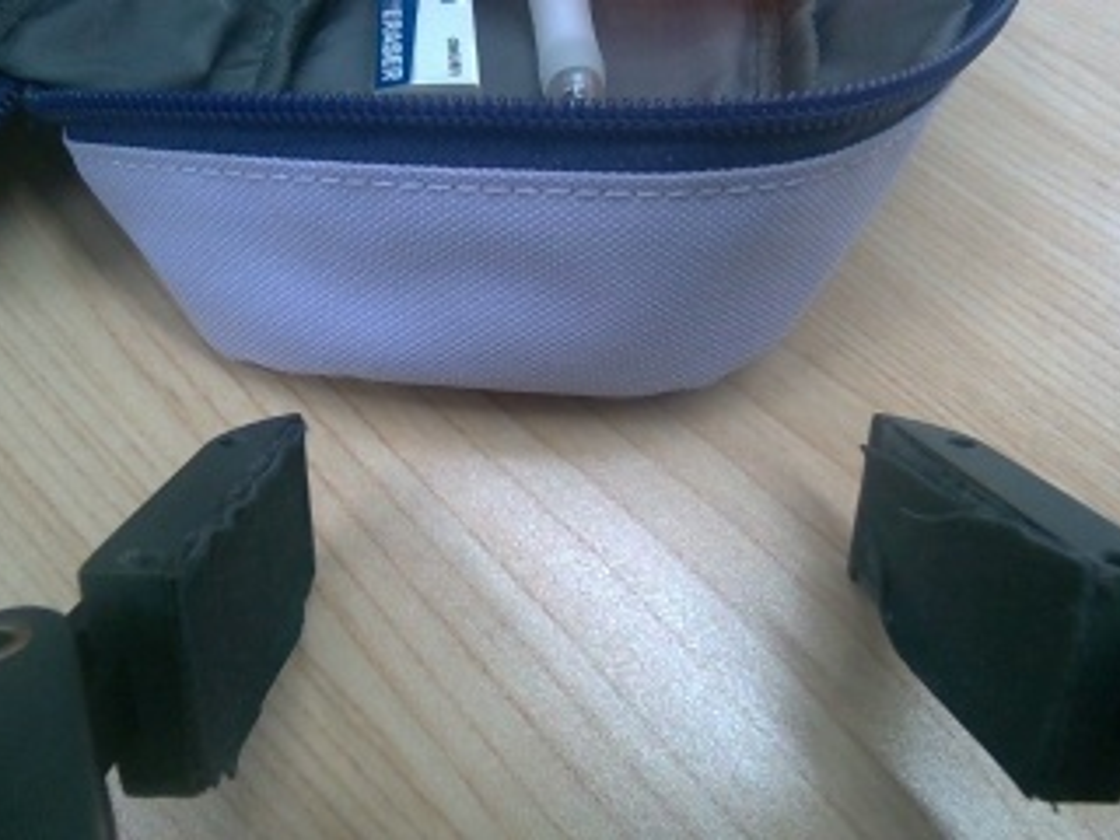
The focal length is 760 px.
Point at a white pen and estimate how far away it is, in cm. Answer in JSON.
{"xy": [572, 68], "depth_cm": 13.0}
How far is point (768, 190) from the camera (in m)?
0.09
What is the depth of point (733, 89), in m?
0.13
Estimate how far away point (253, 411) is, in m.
0.12
